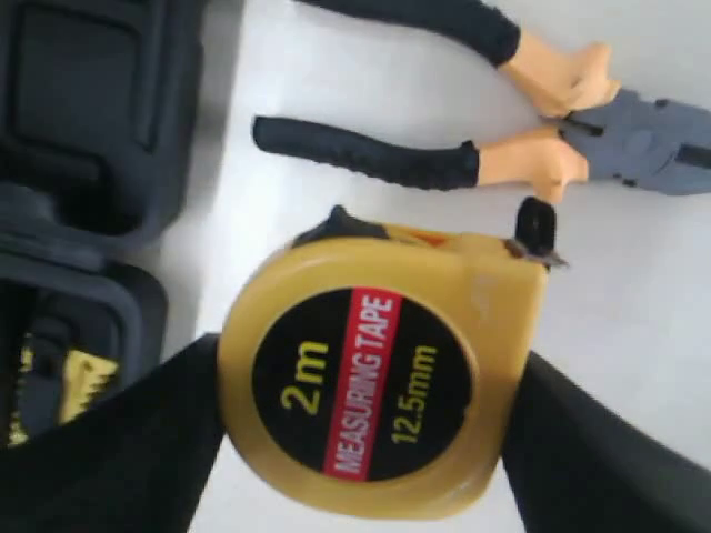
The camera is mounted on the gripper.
Of the spot at pixel <172, 452> and the spot at pixel <248, 161>, nearest the camera position is the spot at pixel <172, 452>.
The distance between the lens and the spot at pixel <573, 130> is 6.1 in.
Measured from the camera, the closer of the spot at pixel <172, 62> and the spot at pixel <261, 434> is the spot at pixel <261, 434>.
Judging by eye, the spot at pixel <467, 100> is 6.5 in from the camera.
The estimated depth of the spot at pixel <570, 61> from the camera is 5.7 in.
The spot at pixel <570, 61> lies at a distance from the spot at pixel <172, 62> of about 4.1 in.
